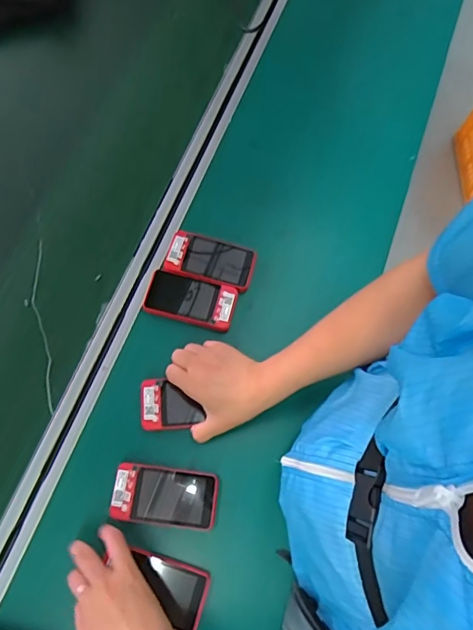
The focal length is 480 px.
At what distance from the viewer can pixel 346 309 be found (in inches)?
18.82

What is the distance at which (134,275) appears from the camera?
26.77 inches

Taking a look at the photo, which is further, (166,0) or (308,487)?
(166,0)

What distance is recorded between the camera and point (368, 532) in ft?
1.145

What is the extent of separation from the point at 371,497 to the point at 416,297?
18.0 centimetres

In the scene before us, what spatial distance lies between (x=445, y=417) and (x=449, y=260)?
0.193 m

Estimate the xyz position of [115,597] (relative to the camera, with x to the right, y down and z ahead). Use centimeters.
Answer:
(-11.6, 26.9, 46.6)

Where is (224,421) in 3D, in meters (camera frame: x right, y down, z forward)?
(-0.014, 0.124, 0.567)

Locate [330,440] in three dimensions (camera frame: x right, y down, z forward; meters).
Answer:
(0.079, 0.105, 0.412)

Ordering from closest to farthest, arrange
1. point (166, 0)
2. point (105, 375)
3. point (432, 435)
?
1. point (432, 435)
2. point (105, 375)
3. point (166, 0)

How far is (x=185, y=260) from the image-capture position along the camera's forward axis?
2.162 ft

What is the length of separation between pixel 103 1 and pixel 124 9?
38 mm

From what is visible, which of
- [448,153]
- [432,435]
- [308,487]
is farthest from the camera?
[448,153]

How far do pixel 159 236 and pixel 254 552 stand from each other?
0.442 metres

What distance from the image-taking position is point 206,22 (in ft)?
2.731

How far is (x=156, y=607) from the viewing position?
46.9cm

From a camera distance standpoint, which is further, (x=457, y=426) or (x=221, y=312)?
(x=221, y=312)

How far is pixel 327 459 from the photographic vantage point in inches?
15.99

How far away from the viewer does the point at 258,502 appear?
0.588m

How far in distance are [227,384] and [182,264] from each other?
0.192 m

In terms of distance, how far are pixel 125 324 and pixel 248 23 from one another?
52.9 centimetres

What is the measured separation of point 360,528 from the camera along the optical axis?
35.8 cm
